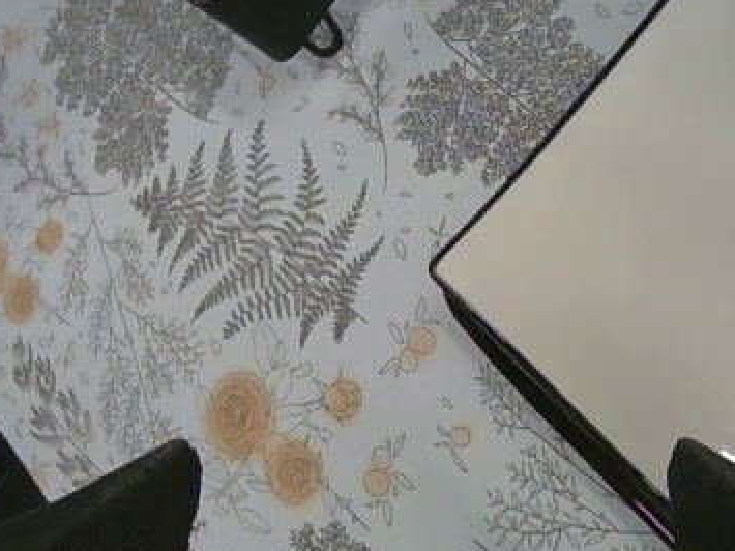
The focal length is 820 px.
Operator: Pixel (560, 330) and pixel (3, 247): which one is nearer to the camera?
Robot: pixel (560, 330)
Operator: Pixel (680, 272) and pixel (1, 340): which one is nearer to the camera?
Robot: pixel (680, 272)
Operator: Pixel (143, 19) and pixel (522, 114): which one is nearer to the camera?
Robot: pixel (522, 114)
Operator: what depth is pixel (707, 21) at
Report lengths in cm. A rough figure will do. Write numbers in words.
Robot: twenty-seven centimetres
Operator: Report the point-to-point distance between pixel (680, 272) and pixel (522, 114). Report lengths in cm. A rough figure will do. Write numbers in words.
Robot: ten centimetres
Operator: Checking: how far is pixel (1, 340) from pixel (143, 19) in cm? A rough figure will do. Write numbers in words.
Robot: twenty centimetres
